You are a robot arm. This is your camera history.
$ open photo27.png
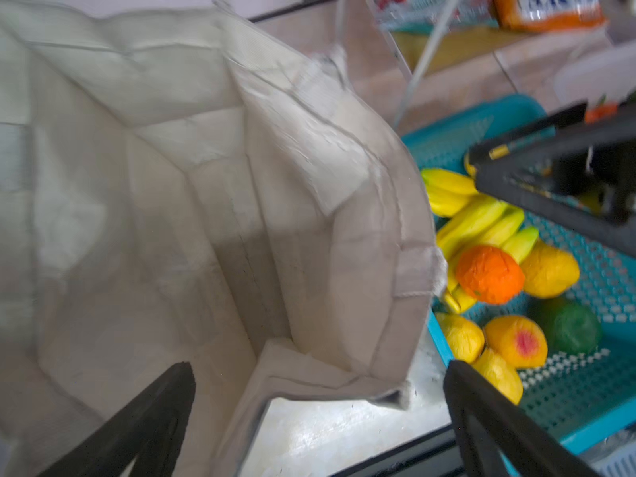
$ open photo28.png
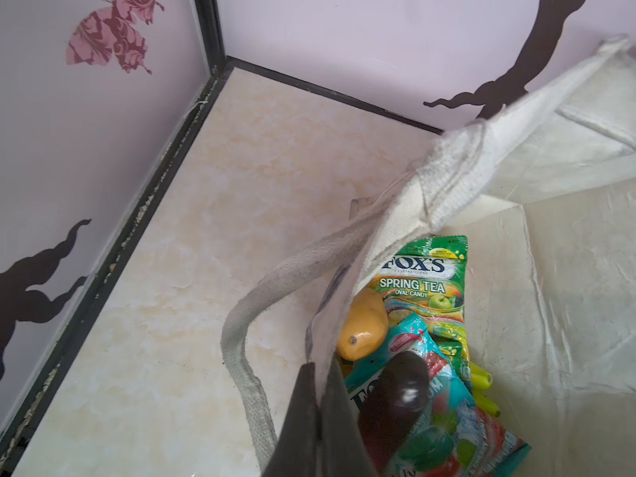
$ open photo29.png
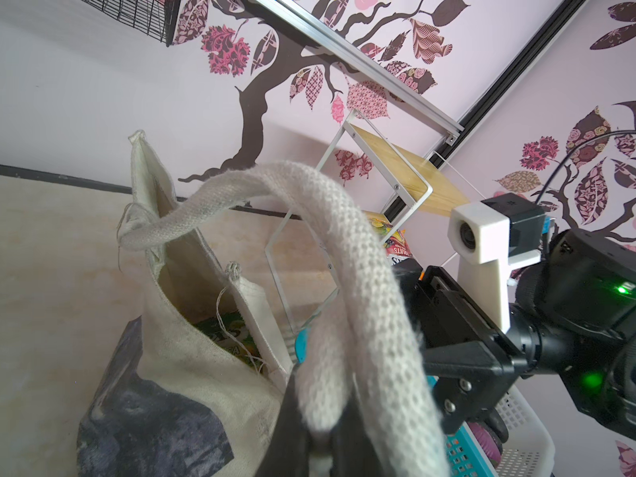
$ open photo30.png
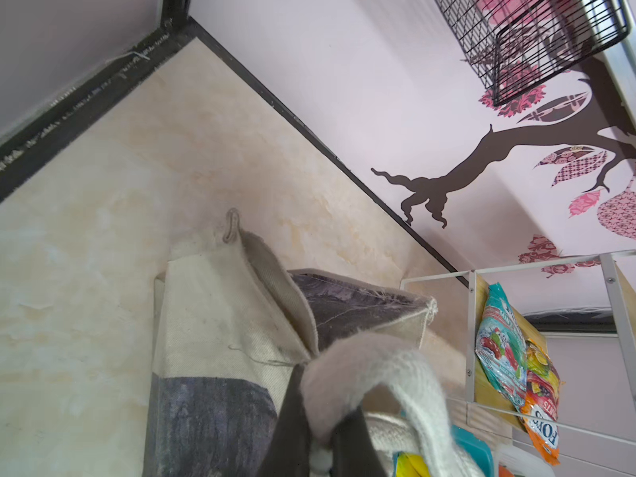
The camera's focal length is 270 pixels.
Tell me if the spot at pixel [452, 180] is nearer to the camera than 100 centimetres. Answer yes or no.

Yes.

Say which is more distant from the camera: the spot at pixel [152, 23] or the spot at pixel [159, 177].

The spot at pixel [152, 23] is further away.

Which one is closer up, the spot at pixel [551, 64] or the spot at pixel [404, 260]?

Should be the spot at pixel [551, 64].

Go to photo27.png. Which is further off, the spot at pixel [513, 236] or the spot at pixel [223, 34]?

The spot at pixel [513, 236] is farther.

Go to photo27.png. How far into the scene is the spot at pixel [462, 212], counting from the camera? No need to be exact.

It's roughly 39 centimetres from the lens.

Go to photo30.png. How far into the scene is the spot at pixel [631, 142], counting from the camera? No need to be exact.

Roughly 41 centimetres.

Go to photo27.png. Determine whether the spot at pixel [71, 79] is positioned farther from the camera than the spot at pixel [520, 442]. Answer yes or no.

Yes.

